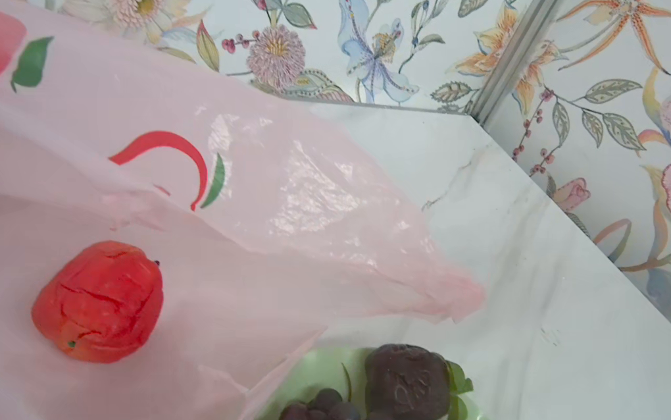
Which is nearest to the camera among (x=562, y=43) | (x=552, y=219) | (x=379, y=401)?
(x=379, y=401)

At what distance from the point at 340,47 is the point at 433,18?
0.175 metres

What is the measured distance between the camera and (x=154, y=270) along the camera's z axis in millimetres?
294

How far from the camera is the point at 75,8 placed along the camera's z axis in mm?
524

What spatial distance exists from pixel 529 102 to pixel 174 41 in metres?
0.636

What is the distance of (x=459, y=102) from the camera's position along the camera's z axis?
0.906 metres

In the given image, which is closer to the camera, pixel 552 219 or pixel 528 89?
pixel 552 219

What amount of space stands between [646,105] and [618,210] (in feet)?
0.531

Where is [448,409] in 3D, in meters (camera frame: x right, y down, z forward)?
(0.073, 0.119, 0.266)

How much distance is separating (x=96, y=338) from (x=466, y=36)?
748mm

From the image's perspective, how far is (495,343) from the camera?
1.459ft

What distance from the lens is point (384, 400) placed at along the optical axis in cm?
25.6

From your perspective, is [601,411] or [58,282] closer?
[58,282]

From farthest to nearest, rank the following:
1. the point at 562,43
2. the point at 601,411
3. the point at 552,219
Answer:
the point at 562,43 → the point at 552,219 → the point at 601,411

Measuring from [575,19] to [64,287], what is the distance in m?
0.851

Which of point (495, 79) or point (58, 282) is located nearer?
point (58, 282)

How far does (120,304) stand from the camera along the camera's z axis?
279 mm

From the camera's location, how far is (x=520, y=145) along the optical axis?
2.877 ft

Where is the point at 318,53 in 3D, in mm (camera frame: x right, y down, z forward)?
(-21, -219, 702)

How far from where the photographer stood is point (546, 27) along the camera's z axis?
2.690 ft

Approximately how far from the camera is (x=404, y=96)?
83.5 centimetres

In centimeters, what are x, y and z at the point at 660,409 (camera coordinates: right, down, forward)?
(37.2, 21.2, 45.5)

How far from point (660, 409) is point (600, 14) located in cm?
60.1
